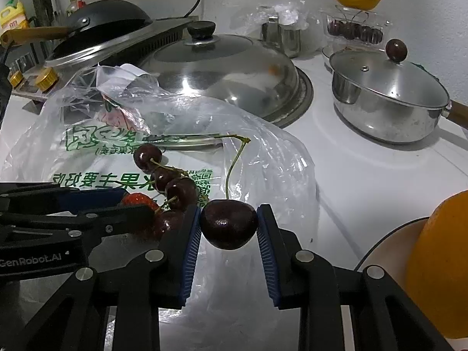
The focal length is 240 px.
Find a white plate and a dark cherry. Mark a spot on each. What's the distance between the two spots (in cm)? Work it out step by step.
White plate: pixel (391, 246), depth ≈ 11.7 cm
Dark cherry: pixel (228, 224), depth ≈ 10.7 cm
Difference across the image ≈ 10.9 cm
Depth difference = 11.7 − 10.7 = 1.0 cm
Distance = √(difference across the image² + depth difference²) = √(10.9² + 1.0²) = 10.9 cm
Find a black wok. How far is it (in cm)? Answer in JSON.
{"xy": [97, 20], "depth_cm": 43.6}
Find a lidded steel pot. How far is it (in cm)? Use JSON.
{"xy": [390, 97], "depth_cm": 19.0}
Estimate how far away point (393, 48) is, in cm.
20.9
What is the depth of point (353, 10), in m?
0.310
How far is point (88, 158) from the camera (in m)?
0.257
